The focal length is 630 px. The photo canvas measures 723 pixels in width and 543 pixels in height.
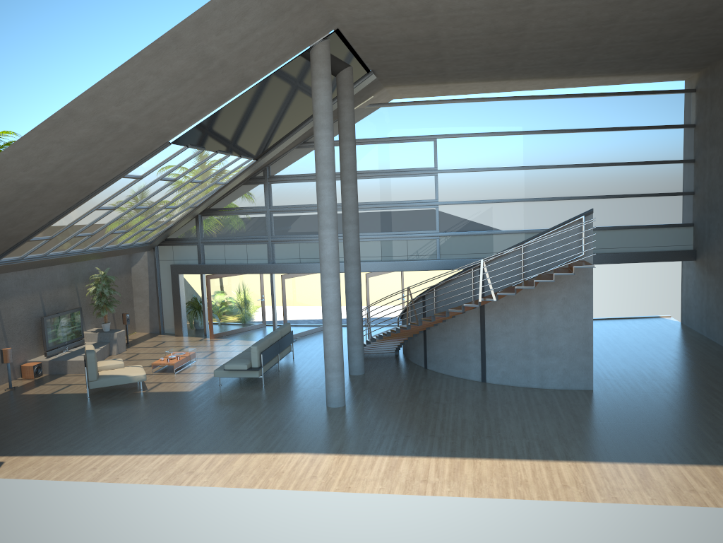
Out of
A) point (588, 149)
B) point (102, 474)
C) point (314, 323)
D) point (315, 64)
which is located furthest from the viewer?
point (314, 323)

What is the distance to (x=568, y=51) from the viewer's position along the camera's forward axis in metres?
14.1

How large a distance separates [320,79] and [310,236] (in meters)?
7.38

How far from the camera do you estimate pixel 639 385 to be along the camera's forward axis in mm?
12799

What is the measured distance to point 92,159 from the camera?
10.9m

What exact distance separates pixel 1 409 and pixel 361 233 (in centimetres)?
990

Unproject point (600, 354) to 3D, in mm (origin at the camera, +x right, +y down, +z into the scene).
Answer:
(5895, 2046, 15443)

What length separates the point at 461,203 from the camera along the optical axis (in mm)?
17675

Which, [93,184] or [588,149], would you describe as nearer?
[93,184]

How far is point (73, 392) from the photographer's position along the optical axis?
13986 mm

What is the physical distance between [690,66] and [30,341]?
18.3 metres

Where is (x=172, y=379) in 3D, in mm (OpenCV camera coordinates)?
(-4444, 2533, 14731)

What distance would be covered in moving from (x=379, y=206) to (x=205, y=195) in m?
4.94

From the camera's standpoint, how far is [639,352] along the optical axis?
15.5 metres

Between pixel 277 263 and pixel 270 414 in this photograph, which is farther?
pixel 277 263

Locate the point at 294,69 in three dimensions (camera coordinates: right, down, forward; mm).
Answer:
(-1286, -3885, 12067)

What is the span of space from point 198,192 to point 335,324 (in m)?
7.00

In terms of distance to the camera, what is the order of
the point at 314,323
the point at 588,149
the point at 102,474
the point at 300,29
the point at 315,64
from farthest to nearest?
the point at 314,323, the point at 588,149, the point at 315,64, the point at 300,29, the point at 102,474

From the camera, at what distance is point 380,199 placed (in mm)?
17953

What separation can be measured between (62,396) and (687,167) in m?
17.1

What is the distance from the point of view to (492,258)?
38.3 feet

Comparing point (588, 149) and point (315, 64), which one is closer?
point (315, 64)

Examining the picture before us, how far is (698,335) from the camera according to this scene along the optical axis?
56.1 feet
